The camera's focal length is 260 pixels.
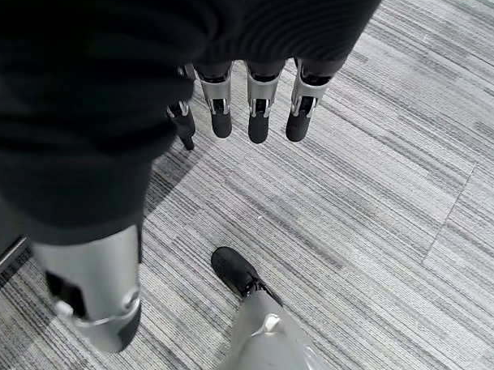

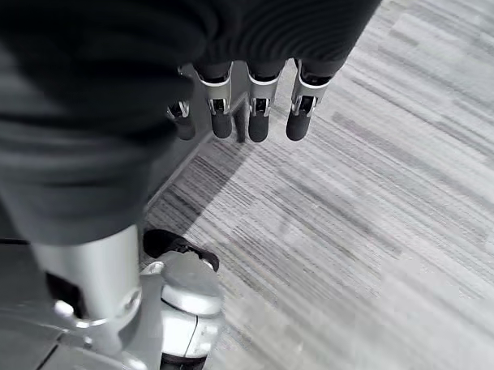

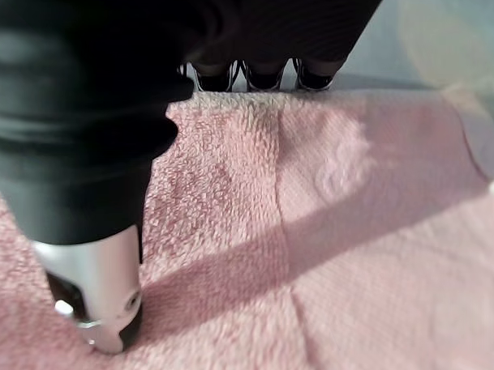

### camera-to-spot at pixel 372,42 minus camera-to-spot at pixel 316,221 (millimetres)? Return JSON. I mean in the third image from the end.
{"estimate_mm": 179}

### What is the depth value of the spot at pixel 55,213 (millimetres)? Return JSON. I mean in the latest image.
{"estimate_mm": 69}

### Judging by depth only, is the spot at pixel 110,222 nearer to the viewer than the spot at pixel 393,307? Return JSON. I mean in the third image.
{"estimate": true}

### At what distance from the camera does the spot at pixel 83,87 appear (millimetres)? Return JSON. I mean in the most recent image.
{"estimate_mm": 79}

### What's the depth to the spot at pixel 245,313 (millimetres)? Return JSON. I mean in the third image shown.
{"estimate_mm": 109}

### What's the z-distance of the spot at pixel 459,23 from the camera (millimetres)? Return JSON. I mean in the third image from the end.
{"estimate_mm": 801}

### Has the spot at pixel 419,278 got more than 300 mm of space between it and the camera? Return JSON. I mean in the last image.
{"estimate": false}

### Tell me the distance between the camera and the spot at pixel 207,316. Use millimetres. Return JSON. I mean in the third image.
{"estimate_mm": 105}

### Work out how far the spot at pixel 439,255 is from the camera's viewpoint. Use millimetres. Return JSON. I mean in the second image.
{"estimate_mm": 563}

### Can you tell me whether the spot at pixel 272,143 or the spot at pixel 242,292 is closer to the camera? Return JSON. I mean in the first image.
{"estimate": "spot at pixel 242,292"}

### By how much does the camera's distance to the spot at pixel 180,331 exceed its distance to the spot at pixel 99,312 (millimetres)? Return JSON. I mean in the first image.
{"estimate_mm": 436}

